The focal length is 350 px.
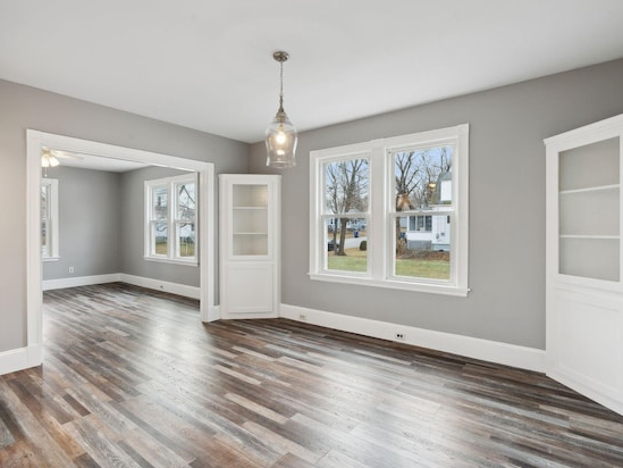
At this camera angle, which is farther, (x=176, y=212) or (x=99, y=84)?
(x=176, y=212)

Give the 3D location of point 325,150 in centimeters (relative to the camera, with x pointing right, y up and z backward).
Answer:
(18, 115, -483)

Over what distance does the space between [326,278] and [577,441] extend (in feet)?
10.00

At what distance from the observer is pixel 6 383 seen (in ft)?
9.83

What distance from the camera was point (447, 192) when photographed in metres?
3.97

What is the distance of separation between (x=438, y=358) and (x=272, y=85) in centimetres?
327

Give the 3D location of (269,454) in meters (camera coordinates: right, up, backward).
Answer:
(-0.26, -1.34, -2.10)

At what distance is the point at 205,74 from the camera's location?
10.5ft

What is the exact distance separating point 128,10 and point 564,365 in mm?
4359

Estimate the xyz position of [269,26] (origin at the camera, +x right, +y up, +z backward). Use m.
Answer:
(-0.30, 1.46, -2.45)

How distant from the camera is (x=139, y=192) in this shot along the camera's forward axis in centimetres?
801

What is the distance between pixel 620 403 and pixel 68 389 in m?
4.36

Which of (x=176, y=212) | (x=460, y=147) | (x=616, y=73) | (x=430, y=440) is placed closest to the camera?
(x=430, y=440)

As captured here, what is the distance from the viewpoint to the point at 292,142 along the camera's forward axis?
268 centimetres

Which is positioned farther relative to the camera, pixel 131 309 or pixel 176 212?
pixel 176 212

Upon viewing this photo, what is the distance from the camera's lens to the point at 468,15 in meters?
2.35

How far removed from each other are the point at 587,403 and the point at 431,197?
231 cm

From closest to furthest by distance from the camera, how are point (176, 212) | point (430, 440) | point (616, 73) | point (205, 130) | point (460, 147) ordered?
1. point (430, 440)
2. point (616, 73)
3. point (460, 147)
4. point (205, 130)
5. point (176, 212)

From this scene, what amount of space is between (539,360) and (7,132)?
5.49m

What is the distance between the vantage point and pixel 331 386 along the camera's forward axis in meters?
3.03

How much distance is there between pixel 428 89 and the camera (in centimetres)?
357

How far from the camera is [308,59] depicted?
293 centimetres
